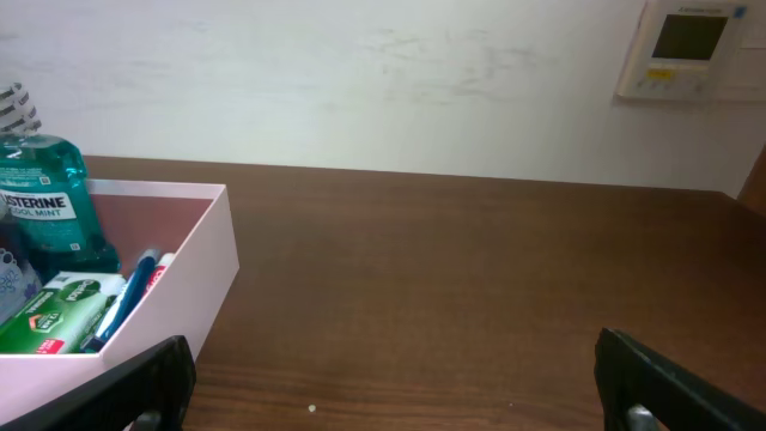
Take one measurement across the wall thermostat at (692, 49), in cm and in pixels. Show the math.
True size ≈ 13.3 cm
Opposite edges: (632, 46), (734, 52)
Size in the image = √((734 - 632)² + (52 - 46)²) = 102 px
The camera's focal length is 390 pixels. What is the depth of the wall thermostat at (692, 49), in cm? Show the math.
Distance = focal length · true size / size in the image = 390 · 13.3 / 102 = 50.9 cm
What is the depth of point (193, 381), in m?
0.10
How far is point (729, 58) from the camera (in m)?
0.52
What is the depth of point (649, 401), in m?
0.07
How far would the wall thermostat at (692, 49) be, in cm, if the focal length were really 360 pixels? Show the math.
Distance = focal length · true size / size in the image = 360 · 13.3 / 102 = 46.9 cm
